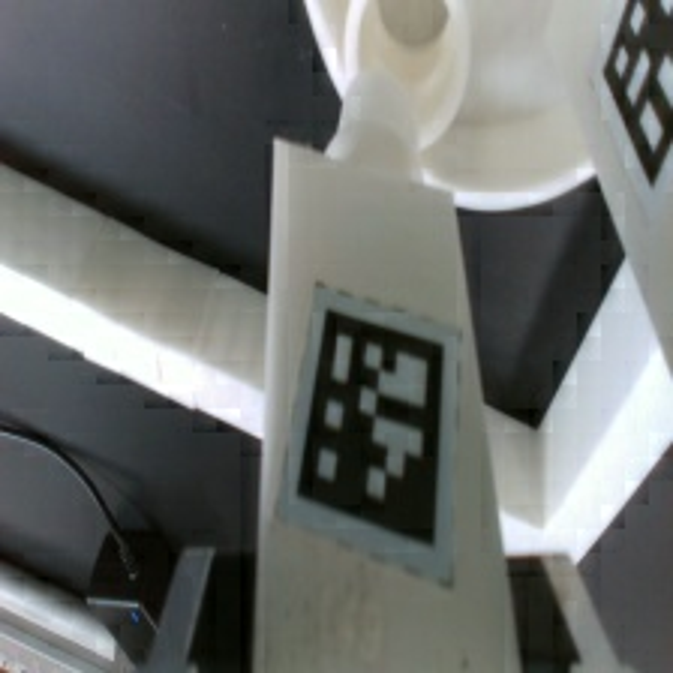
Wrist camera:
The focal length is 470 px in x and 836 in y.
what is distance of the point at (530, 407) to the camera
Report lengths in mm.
Approximately 218 mm.

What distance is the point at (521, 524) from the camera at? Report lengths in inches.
Approximately 8.1 in.

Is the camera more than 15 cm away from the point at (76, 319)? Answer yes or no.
Yes.

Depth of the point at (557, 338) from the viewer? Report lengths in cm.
Approximately 19.8 cm.

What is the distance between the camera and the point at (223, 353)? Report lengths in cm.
Approximately 20.4 cm.

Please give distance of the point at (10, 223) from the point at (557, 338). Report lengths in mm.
Approximately 234 mm.

